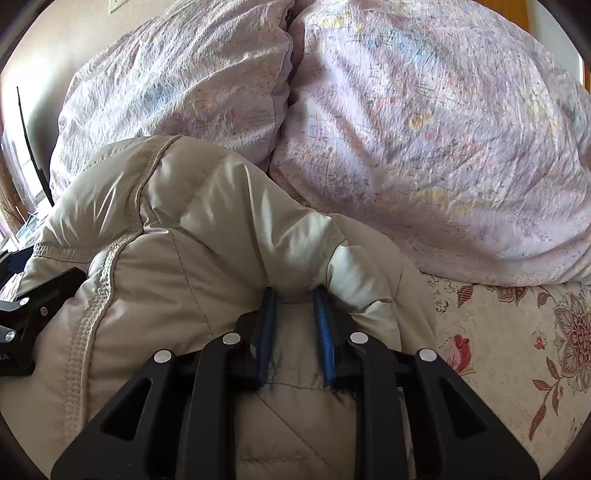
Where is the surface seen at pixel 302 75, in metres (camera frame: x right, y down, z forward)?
(0.008, -0.163, 0.183)

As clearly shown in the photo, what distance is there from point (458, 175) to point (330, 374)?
0.18 m

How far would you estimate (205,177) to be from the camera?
114mm

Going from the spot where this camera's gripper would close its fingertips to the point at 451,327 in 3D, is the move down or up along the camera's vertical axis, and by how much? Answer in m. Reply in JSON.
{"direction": "down", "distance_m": 0.032}

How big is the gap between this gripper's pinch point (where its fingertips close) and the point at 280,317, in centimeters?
2.1

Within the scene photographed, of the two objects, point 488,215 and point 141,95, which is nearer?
point 488,215

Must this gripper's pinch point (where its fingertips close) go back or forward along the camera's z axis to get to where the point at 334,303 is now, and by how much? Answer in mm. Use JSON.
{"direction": "back", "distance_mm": 21}

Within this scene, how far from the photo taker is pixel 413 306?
10.2 centimetres

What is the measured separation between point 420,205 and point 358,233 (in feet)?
0.29

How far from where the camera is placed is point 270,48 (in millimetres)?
157

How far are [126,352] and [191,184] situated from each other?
89 mm

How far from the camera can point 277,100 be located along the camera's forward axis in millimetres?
192

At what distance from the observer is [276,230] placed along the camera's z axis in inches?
4.44

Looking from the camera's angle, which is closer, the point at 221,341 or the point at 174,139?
the point at 221,341

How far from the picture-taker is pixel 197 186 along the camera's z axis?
11.1cm

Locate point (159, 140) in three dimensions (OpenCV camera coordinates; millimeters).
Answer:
(-87, -64, 117)

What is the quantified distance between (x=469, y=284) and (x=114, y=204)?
0.28m

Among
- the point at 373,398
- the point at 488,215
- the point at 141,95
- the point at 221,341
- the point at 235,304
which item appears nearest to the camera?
the point at 373,398

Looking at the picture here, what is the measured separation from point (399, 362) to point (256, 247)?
85 mm

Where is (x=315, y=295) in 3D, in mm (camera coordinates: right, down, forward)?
(10, 28, 111)

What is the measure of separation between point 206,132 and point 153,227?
0.417ft

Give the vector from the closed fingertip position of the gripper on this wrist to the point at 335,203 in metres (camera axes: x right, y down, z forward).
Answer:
(0.034, -0.068, 0.066)

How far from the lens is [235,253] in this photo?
0.11 meters

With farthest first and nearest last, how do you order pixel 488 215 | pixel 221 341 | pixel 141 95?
pixel 141 95
pixel 488 215
pixel 221 341

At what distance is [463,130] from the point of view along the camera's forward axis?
128mm

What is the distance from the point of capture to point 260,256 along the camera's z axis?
116mm
